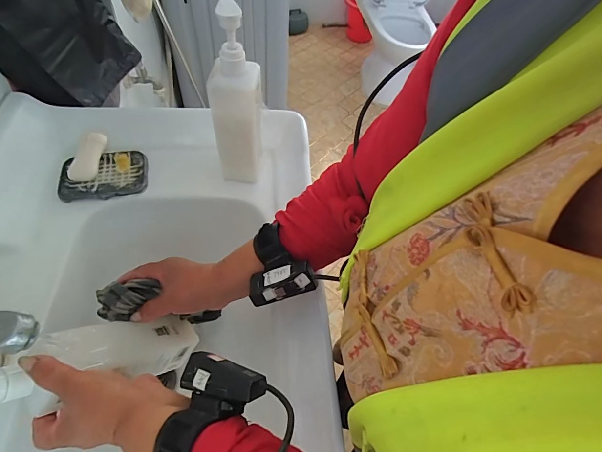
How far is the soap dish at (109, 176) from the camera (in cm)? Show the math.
Edge pixels: (59, 179), (148, 172)
True size ~ 13.6 cm
Size in the image = sqrt((148 - 59)**2 + (179 - 172)**2) = 89 px
Focal length ~ 340 px
Distance from the camera = focal length * true size / size in the image = 340 * 13.6 / 89 = 52.0 cm
